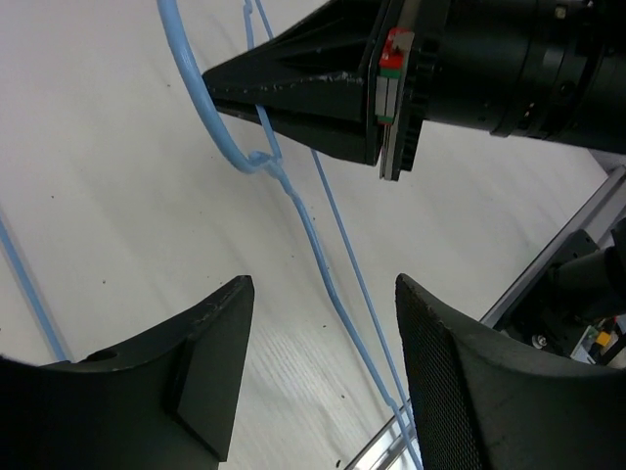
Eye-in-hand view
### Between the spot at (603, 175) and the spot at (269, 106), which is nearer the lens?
spot at (269, 106)

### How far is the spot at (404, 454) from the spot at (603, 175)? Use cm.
50.7

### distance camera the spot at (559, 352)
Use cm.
35.6

